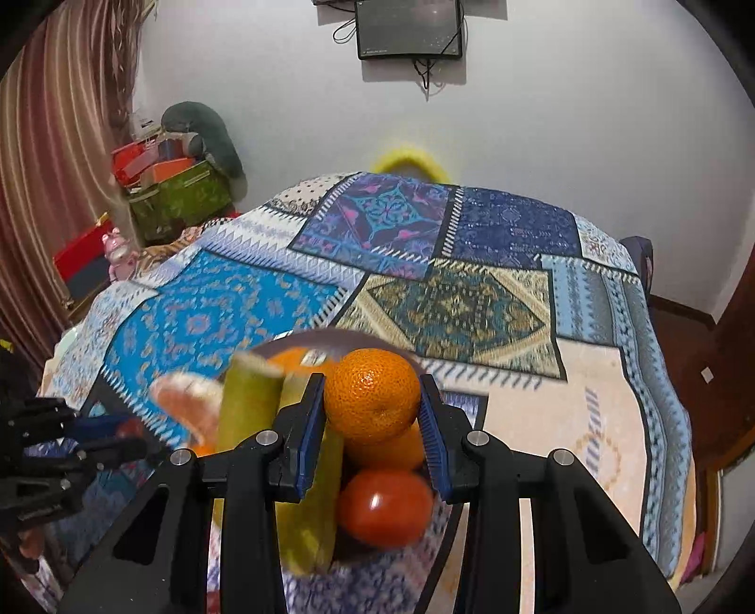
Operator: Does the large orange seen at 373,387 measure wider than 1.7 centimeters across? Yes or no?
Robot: yes
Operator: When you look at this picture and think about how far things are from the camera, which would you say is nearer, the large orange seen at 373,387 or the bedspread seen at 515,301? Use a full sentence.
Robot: Checking the large orange seen at 373,387 against the bedspread seen at 515,301, the one with less depth is the large orange.
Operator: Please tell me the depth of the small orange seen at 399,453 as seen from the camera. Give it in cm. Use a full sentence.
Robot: The small orange seen at 399,453 sits 15.4 centimeters from the camera.
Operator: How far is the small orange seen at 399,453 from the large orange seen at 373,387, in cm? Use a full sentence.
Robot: The segment joining the small orange seen at 399,453 and the large orange seen at 373,387 has a length of 7.9 centimeters.
